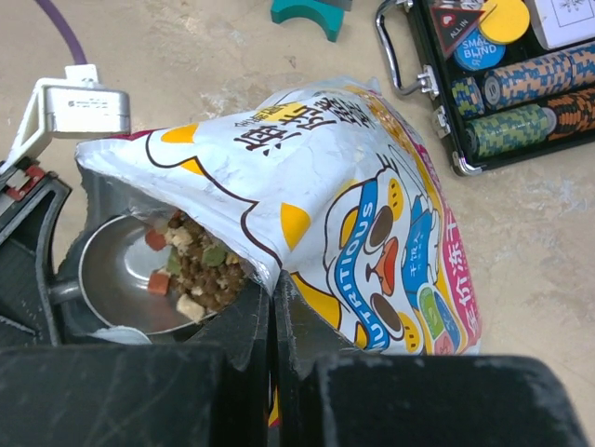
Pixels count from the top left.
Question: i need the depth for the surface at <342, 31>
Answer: 0.452 m

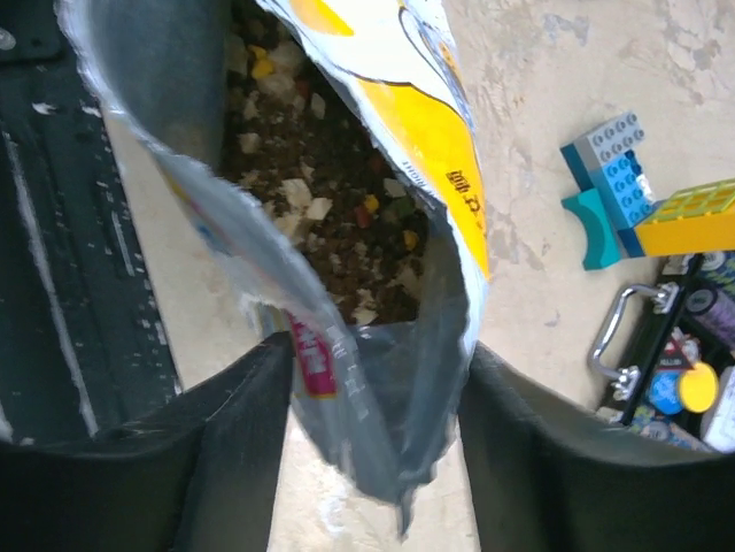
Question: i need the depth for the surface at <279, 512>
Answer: 0.067 m

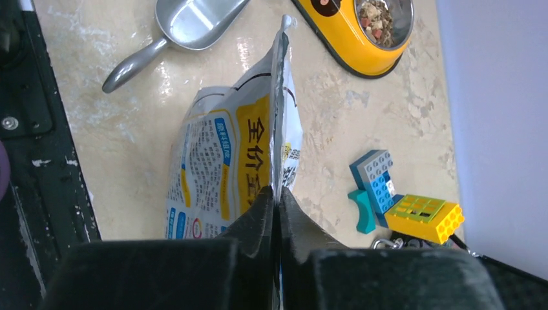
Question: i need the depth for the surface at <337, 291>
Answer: 0.030 m

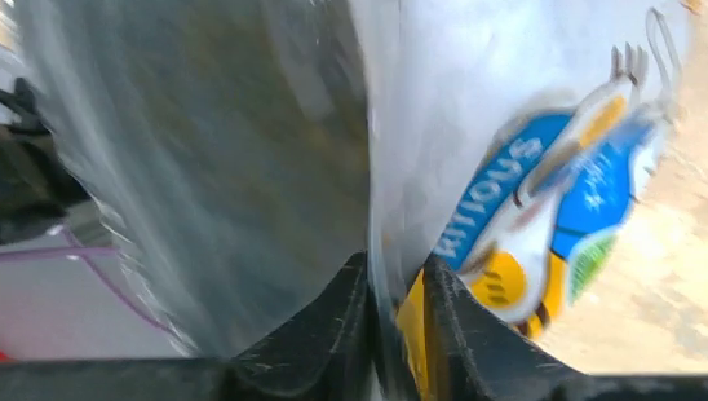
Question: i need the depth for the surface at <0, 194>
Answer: 0.405 m

